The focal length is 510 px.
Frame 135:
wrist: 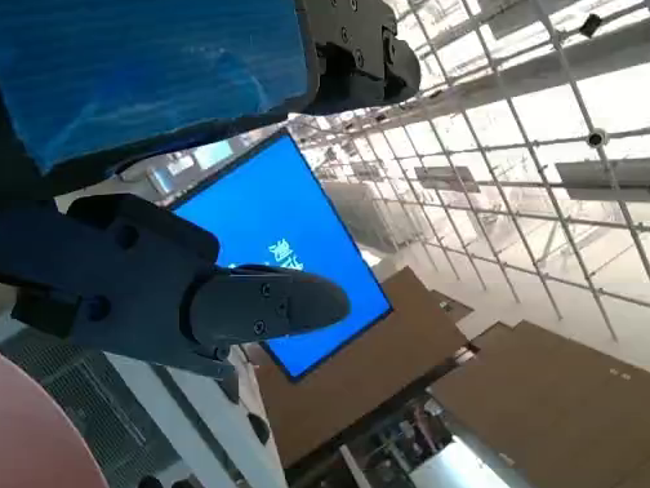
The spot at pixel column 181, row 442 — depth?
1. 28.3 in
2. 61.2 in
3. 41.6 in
3
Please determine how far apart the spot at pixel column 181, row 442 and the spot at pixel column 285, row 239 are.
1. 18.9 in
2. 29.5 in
1
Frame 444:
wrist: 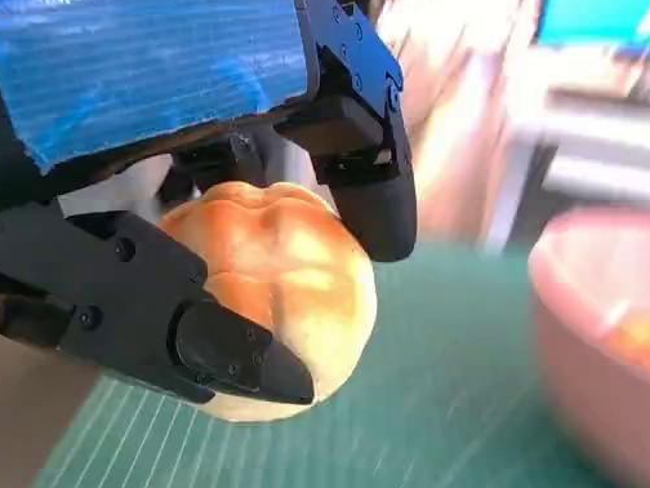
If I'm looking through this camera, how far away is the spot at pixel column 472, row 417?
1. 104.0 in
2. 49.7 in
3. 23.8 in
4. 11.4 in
4
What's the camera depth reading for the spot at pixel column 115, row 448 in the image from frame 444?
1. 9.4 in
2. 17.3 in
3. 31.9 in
1
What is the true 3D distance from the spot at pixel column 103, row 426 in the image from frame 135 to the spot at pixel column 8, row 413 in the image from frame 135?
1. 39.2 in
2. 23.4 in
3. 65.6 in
1
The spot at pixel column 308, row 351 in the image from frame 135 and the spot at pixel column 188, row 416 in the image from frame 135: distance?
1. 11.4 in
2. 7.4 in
1
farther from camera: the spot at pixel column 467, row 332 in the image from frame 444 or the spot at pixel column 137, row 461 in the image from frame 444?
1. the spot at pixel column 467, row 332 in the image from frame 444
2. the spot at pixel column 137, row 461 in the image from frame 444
1
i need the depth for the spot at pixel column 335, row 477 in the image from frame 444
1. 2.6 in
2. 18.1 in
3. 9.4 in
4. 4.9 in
3
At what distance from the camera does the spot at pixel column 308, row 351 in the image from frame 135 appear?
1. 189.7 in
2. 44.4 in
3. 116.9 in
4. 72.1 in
2
